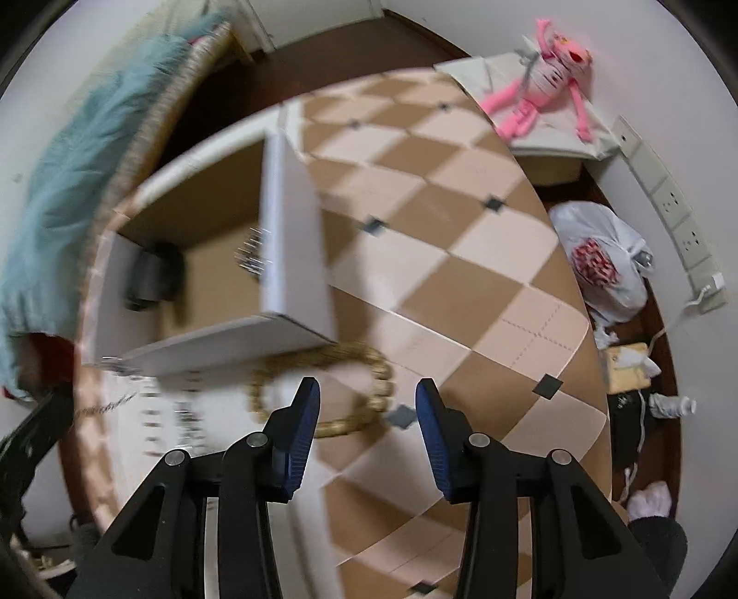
Could you estimate how far the spot at pixel [585, 330] is from the camera?
about 13.2 centimetres

If I'm looking through this camera, how far away is the spot at pixel [378, 140]?
about 20.3 centimetres

Please determine whether the spot at pixel [446, 374] is closer to the camera than the spot at pixel [281, 185]. Answer yes or no.
no

Need depth of the spot at pixel [276, 537] from the camera.
about 13.8 centimetres

For my depth test, please say which of the spot at pixel [369, 341] and the spot at pixel [519, 477] is the farther object.
the spot at pixel [369, 341]

Length of the straight line joining the spot at pixel [276, 537] and the spot at pixel [519, 477]?
about 16.3 centimetres

